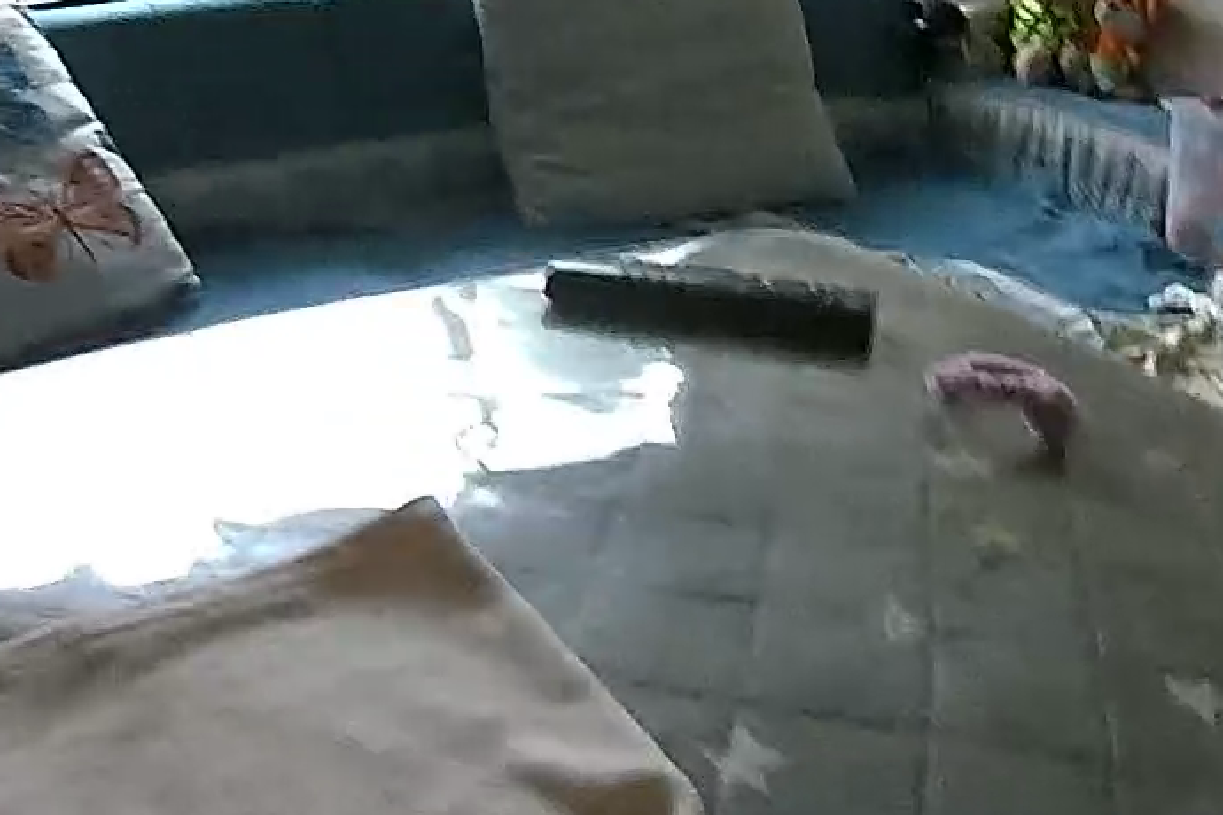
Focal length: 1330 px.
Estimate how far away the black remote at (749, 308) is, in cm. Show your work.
Real span ≈ 16.5 cm
Edge pixels: (545, 283), (874, 324)
Apparent span = √((874 - 545)² + (324 - 283)²) = 332 px
Distance = focal length · real span / apparent span = 1330 · 16.5 / 332 = 66.1 cm
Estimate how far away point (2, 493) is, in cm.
45.6
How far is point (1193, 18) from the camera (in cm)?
202.9
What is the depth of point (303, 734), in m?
0.346
